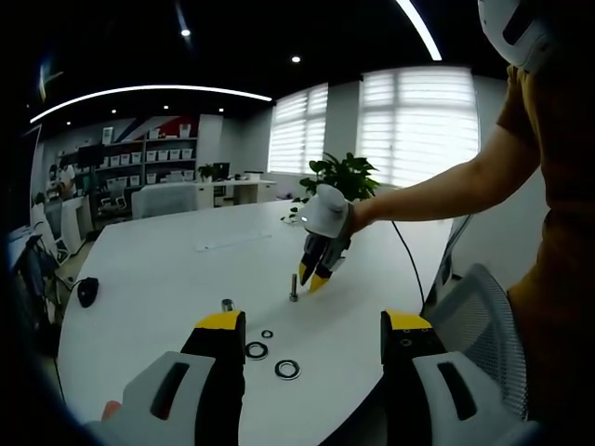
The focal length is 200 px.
> Which one is less deep in the scene, the potted plant at (x=343, y=177) or the point at (x=376, y=78)?
the potted plant at (x=343, y=177)
> Find the depth of the point at (x=418, y=177). Answer in m.
approx. 2.09 m
> How far do you reckon the point at (x=376, y=78) is from the potted plant at (x=343, y=177), in m?
approx. 2.47 m
> How far does the point at (x=349, y=89) lie from the point of view of this shot, in m?
approx. 2.54 m
> Relative to the point at (x=440, y=252), how far back does the point at (x=420, y=84) sit, in m?
approx. 1.04 m
